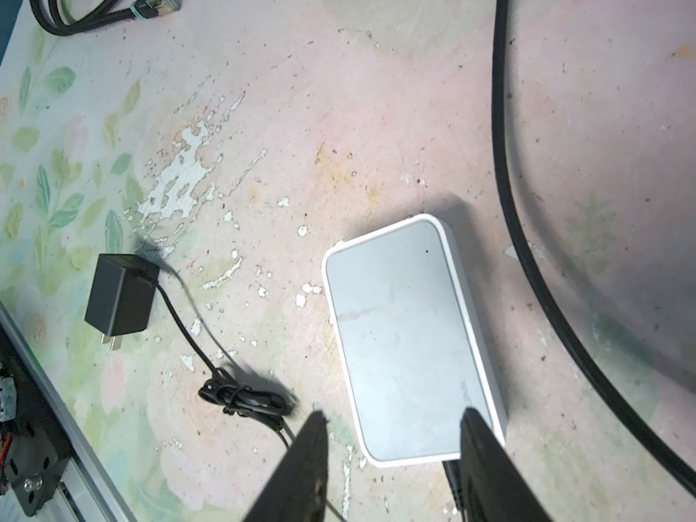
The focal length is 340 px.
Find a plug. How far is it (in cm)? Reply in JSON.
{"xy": [160, 3], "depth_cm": 27.7}
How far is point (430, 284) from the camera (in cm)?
16.2
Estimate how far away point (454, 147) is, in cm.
18.5
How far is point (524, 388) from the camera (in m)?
0.164
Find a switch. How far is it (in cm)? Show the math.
Location: (412, 334)
Opposite edges: (342, 363), (479, 325)
Apparent size = sqrt((479 - 342)^2 + (363 - 325)^2) = 142 px
True size: about 7.1 cm
Depth = focal length * true size / apparent size = 340 * 7.1 / 142 = 17.0 cm
